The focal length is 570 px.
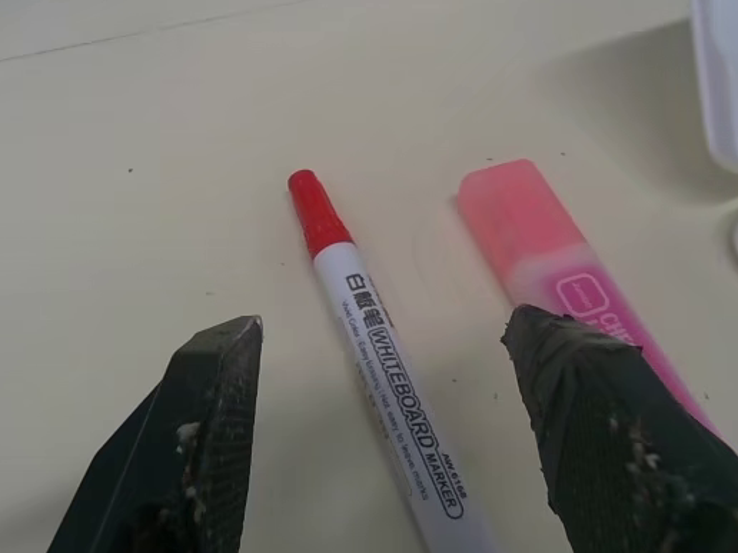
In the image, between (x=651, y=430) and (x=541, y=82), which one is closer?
(x=651, y=430)

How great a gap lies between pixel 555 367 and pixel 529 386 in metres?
0.01

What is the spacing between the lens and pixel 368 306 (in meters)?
0.14

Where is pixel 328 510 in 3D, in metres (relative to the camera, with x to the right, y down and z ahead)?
(-0.009, 0.053, 0.125)

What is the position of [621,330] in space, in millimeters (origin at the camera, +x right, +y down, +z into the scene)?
(60, 13, 136)

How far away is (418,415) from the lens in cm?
12.6

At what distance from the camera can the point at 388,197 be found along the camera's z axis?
176mm

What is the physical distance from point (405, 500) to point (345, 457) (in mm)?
17

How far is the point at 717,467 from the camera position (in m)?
0.06

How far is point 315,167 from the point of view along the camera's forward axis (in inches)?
7.15

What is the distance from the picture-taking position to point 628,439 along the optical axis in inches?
2.61

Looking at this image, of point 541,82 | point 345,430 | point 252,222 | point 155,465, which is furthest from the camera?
point 541,82

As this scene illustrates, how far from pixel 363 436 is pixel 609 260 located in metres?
0.09

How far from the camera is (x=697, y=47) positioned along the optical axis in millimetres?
165

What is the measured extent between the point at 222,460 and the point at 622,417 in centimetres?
5.0

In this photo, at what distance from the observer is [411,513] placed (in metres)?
0.13

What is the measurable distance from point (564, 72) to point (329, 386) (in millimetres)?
146

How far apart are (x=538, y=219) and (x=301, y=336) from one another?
0.232 ft

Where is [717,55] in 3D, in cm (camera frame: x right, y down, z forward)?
(10.0, -6.4, 16.7)

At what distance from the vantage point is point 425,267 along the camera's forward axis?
162mm

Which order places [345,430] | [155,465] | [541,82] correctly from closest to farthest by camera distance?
[155,465] < [345,430] < [541,82]

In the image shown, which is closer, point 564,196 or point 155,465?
point 155,465

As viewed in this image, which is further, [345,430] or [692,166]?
[692,166]
